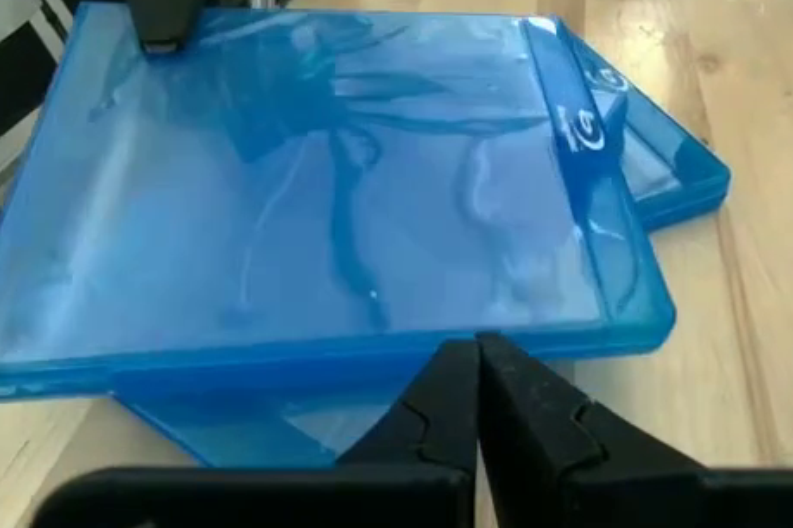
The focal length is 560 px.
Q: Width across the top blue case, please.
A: 0.170 meters.
